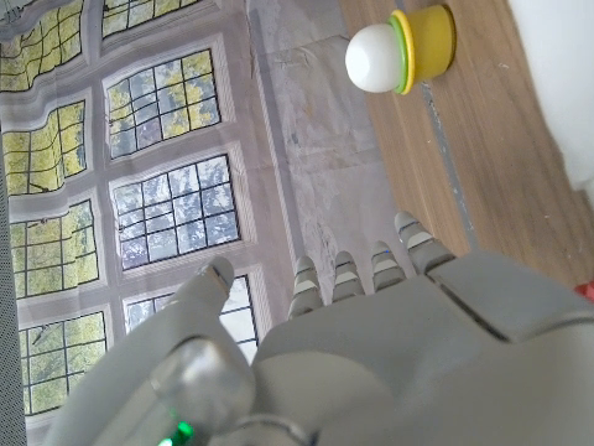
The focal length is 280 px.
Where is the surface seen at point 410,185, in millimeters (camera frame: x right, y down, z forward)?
(163, -49, 388)

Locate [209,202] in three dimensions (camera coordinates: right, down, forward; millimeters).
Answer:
(-172, -37, 556)

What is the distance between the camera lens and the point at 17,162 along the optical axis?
71.3cm

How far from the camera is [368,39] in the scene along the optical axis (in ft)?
0.670

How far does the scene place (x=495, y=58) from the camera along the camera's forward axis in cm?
16.3

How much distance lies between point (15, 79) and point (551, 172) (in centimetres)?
114.0

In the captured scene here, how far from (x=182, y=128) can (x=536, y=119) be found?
59.5 cm

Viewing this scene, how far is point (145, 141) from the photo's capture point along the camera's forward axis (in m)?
0.613

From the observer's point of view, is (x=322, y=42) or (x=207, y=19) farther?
(x=207, y=19)

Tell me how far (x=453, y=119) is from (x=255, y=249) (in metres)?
0.385

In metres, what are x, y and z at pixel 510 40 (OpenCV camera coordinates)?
(0.117, -0.092, 0.148)

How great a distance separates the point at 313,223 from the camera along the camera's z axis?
519 mm

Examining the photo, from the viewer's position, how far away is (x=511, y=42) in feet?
0.485

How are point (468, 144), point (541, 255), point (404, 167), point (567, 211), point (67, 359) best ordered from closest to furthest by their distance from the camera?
point (567, 211) < point (541, 255) < point (468, 144) < point (404, 167) < point (67, 359)

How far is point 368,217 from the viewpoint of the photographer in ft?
1.671

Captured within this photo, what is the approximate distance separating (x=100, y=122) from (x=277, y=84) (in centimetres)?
41.9

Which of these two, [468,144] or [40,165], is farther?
[40,165]

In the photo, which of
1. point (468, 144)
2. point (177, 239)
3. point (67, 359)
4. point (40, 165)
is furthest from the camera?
point (40, 165)

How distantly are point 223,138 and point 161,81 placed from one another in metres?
0.201

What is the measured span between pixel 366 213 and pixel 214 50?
0.456m

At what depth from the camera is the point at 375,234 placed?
503mm

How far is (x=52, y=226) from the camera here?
68.5cm

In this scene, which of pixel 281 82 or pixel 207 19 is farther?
pixel 207 19
